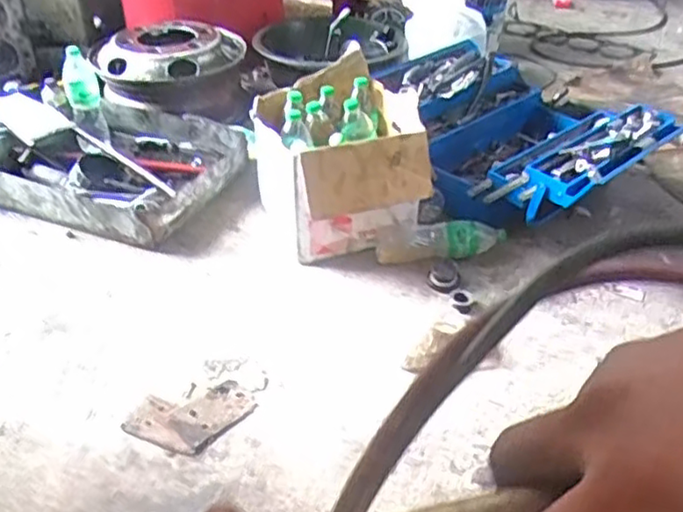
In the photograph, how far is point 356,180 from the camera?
3.996 feet

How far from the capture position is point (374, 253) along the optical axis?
4.381ft

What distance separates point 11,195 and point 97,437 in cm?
65.8

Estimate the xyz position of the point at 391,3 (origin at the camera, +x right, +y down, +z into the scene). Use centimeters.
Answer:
(13.7, -69.8, 189.3)

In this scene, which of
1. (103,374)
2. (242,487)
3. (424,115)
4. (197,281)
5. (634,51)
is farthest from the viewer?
(634,51)

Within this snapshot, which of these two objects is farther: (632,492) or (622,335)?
(622,335)

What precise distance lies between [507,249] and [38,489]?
0.904 metres

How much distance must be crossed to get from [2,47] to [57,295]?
88.0 centimetres

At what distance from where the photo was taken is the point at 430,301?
1.257 m

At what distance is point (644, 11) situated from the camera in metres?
2.214

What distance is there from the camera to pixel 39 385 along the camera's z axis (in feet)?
3.628

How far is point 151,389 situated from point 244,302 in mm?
249

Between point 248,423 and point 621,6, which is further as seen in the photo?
point 621,6

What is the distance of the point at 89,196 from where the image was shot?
1.373m

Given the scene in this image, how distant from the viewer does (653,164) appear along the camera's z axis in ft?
5.325

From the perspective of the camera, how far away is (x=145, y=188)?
1494 millimetres

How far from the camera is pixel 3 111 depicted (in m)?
1.633

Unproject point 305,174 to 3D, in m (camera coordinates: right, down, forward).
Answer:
(-0.064, -0.142, 1.194)

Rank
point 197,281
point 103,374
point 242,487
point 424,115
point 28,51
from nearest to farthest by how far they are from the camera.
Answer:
point 242,487
point 103,374
point 197,281
point 424,115
point 28,51

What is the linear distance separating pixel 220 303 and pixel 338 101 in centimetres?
47.4

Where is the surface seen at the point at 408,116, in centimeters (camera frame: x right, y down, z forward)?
(13.2, -27.5, 134.3)

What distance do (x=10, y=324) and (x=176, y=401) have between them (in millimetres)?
361

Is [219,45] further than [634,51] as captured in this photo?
No
